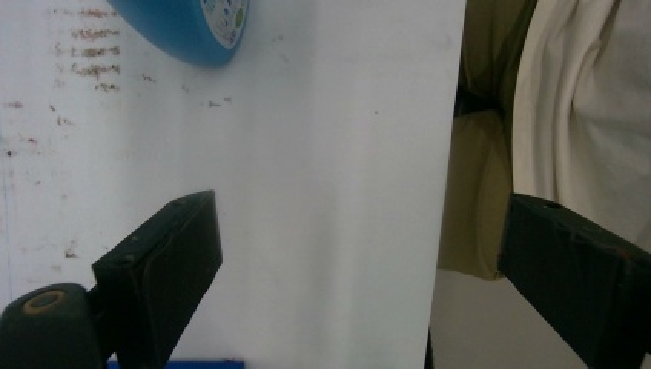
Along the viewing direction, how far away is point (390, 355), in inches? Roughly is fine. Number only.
10
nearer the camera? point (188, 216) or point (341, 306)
point (188, 216)
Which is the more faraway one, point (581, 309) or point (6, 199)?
point (6, 199)
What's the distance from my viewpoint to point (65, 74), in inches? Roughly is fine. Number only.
8
